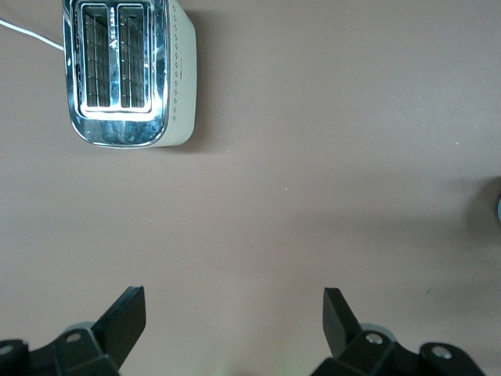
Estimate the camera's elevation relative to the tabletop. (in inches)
24.1 in
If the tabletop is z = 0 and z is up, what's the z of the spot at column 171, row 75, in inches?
6.2 in
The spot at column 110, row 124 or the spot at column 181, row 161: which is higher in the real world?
The spot at column 110, row 124
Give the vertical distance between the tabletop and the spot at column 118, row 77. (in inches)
6.3 in
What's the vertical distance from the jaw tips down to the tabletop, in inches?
18.2 in
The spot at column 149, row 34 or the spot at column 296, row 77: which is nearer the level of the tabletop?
The spot at column 296, row 77
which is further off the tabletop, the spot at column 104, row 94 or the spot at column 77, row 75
The spot at column 77, row 75
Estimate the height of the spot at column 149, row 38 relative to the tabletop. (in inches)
6.4 in
